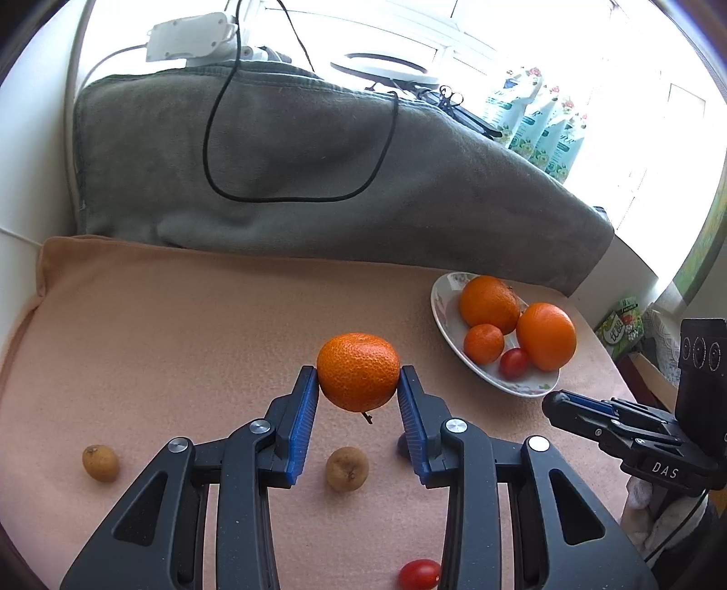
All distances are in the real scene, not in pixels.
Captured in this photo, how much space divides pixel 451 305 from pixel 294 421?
25.5cm

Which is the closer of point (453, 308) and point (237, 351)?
point (237, 351)

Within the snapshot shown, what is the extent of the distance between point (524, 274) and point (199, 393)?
0.462 metres

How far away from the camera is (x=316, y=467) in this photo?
157mm

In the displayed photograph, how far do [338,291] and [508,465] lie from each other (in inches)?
9.45

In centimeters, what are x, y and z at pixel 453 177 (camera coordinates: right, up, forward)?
(9.5, 12.4, 24.8)

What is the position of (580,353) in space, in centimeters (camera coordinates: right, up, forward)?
(35.4, -8.3, 33.6)

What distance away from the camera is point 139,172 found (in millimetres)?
192

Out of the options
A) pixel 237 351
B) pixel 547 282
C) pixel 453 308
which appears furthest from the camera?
pixel 547 282

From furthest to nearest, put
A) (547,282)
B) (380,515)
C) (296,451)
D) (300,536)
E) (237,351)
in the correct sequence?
(547,282)
(237,351)
(380,515)
(300,536)
(296,451)

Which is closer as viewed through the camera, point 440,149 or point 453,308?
point 440,149

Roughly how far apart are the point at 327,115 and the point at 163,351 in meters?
0.234

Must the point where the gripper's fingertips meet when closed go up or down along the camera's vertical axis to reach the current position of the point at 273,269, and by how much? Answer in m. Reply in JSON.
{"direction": "up", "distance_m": 0.069}

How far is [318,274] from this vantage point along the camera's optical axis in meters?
0.293

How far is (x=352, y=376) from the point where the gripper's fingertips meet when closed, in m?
0.026

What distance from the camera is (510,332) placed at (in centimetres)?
30.5

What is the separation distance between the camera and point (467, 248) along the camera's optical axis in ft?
1.090

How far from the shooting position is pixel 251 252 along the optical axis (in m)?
0.264

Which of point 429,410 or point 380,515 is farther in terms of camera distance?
point 380,515

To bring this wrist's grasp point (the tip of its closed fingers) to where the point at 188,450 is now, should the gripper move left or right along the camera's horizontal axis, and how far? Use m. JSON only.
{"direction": "left", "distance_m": 0.050}

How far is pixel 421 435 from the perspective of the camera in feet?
0.244

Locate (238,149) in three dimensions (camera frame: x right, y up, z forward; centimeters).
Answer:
(-10.2, 13.0, 19.7)

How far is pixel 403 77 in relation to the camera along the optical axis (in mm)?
377

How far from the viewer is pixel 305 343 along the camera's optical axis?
22.8 cm

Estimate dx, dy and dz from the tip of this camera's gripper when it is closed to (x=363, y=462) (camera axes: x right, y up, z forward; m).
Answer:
(0.003, -0.062, 0.018)

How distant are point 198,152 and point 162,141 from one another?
44 mm

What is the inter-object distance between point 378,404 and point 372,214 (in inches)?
7.58
